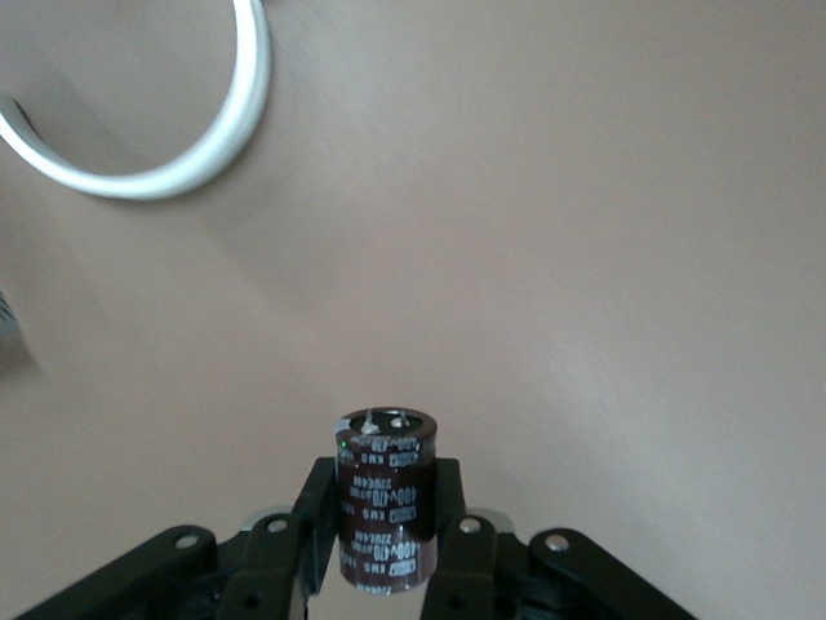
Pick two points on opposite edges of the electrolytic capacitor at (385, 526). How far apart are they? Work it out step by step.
Real size ≈ 5.2 cm
Opposite edges: (385, 407), (385, 592)
Size in the image = 592 - 407 = 185 px
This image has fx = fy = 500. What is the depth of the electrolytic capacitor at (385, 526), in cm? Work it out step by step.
Distance = focal length · real size / size in the image = 500 · 5.2 / 185 = 14.1 cm
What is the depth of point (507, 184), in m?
0.298
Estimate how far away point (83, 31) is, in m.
0.287
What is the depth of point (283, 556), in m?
0.105
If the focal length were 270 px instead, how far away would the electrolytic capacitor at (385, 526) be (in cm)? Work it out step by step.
Distance = focal length · real size / size in the image = 270 · 5.2 / 185 = 7.6 cm
